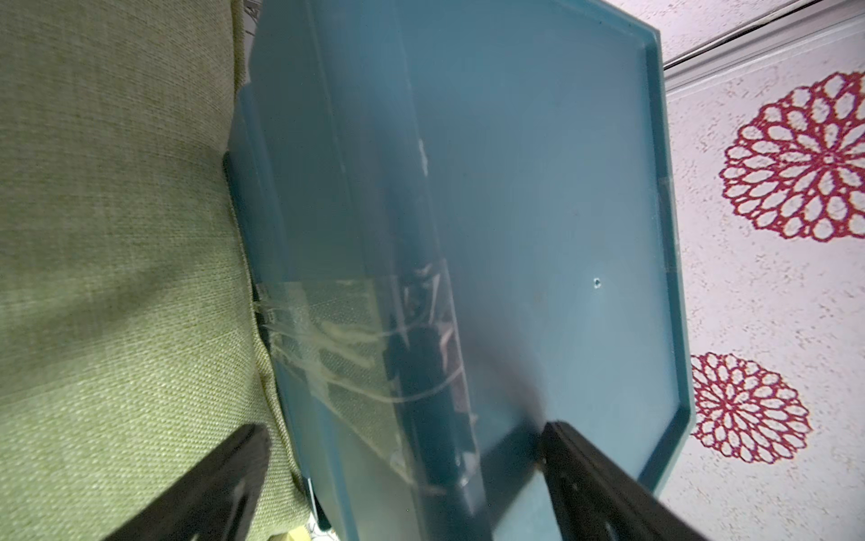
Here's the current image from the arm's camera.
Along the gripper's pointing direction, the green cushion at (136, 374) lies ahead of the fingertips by 2.5 cm.
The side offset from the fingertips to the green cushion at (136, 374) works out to 10.7 cm left.
